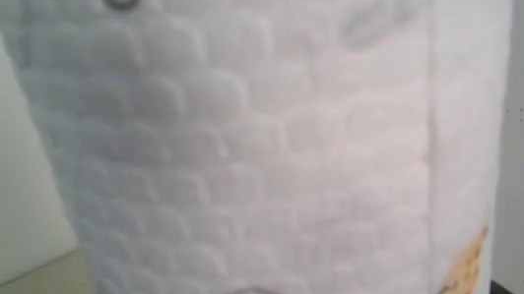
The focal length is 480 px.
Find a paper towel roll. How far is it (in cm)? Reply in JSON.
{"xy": [270, 137], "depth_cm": 5.7}
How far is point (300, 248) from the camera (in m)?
0.06
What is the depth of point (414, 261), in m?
0.07
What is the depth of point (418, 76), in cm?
5.9
